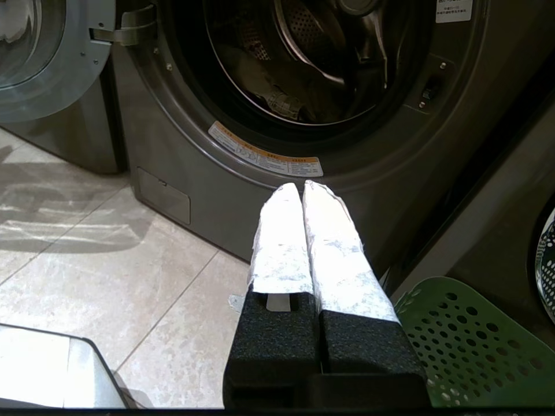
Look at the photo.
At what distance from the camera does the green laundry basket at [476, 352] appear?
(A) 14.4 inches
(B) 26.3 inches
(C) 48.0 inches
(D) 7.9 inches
(B)
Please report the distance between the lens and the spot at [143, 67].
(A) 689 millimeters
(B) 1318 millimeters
(A)
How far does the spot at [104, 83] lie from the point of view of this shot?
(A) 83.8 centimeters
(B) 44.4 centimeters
(A)
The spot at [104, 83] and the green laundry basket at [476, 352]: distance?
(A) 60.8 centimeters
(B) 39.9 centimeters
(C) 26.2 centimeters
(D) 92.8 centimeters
(D)
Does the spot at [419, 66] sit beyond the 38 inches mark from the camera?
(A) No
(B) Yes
(A)
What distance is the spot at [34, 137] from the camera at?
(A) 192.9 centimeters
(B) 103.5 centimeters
(B)
